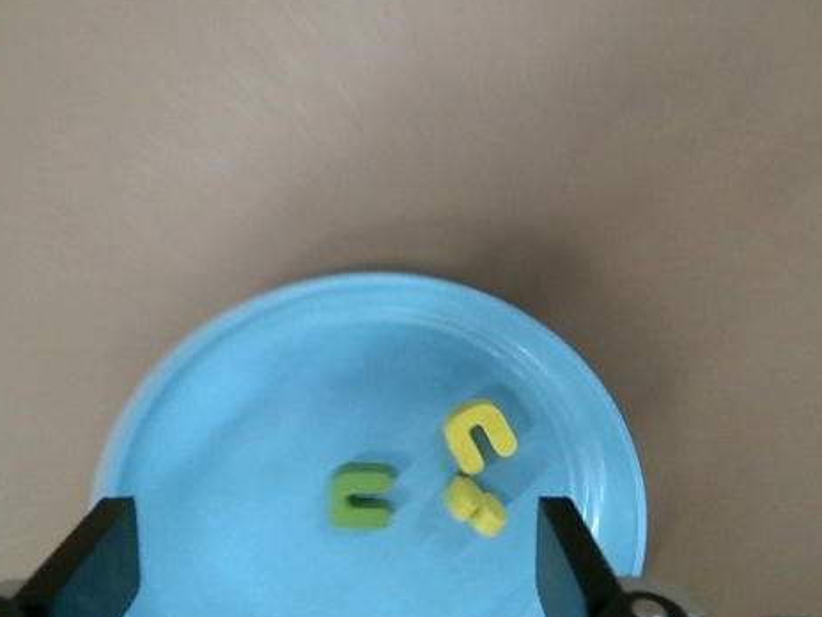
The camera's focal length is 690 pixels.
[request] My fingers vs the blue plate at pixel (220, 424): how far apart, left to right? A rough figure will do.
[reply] left: 5 cm
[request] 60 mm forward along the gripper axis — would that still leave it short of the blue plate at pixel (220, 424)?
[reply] yes
